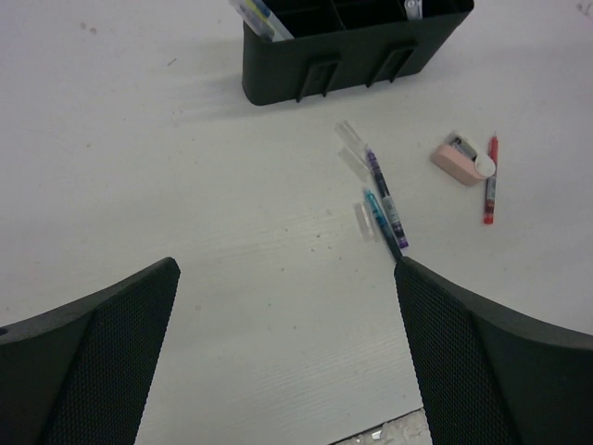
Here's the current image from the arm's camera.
> Would pixel <548, 149> be more than 0.7 m from the camera in this shot? Yes or no?
No.
> Would pixel <219, 284> be more than 0.16 m from the camera in this shot? Yes or no?
Yes.
> Would pixel <388, 200> be more than 0.2 m from the camera in this shot? Yes or no?
Yes.
> Would pixel <43, 48> be more than 0.17 m from the camera in this shot? Yes or no?
Yes.
> Would pixel <233, 393> be more than 0.8 m from the camera in this shot? Yes or no?
No.
> Would pixel <331, 124> be more than 0.5 m from the camera in this shot? Yes or no?
No.
